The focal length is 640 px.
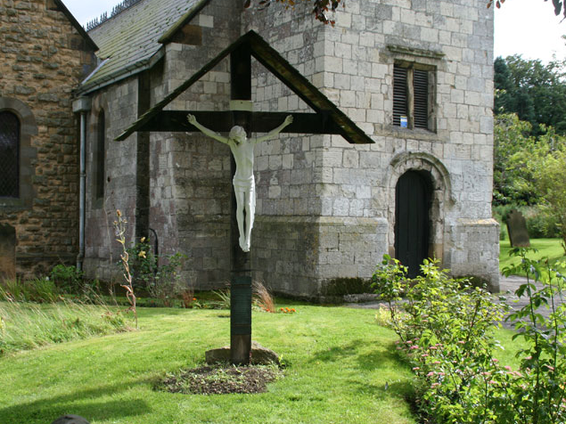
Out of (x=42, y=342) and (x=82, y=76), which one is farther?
(x=82, y=76)

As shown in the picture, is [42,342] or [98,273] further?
[98,273]

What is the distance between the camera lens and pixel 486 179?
14011 mm

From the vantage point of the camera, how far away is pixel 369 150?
12414 mm

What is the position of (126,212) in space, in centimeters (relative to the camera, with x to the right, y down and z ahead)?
(-371, 1, 1493)

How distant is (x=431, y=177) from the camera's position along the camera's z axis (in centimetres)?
1336

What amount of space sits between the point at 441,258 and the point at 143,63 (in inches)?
303

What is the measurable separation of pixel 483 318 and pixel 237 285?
2512 millimetres

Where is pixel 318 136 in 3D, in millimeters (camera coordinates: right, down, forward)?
(663, -1403, 11865)

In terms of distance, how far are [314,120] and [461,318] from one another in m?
2.56

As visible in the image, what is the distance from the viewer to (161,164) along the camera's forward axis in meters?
14.0

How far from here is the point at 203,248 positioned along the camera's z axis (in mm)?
13784

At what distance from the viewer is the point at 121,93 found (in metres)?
15.2

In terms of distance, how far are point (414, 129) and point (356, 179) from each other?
1891mm

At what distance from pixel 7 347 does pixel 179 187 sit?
21.1 feet

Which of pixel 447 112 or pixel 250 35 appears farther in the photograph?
pixel 447 112

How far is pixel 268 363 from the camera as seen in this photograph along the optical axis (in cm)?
659

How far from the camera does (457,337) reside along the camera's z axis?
19.9 ft

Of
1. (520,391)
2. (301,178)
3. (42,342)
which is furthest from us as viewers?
(301,178)

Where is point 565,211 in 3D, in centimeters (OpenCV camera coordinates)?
(886, -1, 2024)

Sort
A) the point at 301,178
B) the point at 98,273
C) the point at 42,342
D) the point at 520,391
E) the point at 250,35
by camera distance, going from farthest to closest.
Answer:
the point at 98,273, the point at 301,178, the point at 42,342, the point at 250,35, the point at 520,391

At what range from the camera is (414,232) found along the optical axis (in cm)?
1342

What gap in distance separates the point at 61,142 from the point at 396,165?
920cm
